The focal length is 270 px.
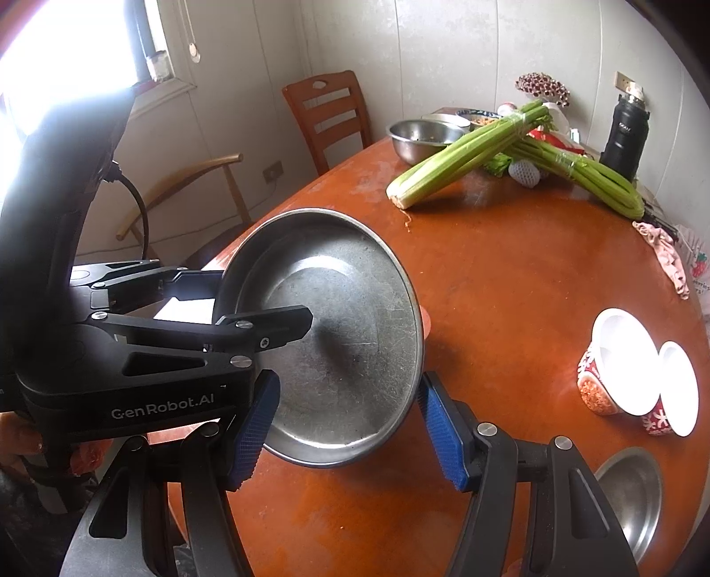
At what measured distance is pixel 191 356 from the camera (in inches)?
2.98

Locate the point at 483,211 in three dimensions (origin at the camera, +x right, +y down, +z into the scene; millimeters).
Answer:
(198, -137, 357)

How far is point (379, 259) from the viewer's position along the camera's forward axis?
130 mm

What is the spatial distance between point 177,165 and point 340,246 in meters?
0.960

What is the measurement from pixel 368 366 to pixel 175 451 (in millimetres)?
95

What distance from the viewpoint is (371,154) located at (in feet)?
1.673

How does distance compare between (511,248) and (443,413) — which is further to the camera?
(511,248)

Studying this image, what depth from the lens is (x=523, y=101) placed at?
25.50 inches

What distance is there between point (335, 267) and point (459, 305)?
0.169 meters

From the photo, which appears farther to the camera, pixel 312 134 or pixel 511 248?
pixel 312 134

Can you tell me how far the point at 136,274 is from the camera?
119 mm

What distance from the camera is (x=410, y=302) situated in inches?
4.52

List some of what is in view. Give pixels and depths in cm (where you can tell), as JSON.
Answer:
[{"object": "small steel bowl", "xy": [630, 497]}, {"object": "plate", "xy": [329, 337], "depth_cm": 14.5}]

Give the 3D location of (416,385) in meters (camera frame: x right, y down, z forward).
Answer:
(0.027, 0.033, 0.105)

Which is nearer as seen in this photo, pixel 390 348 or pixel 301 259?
pixel 390 348

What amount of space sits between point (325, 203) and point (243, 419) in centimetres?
37.7

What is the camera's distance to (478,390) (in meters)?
0.208

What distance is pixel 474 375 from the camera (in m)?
0.217
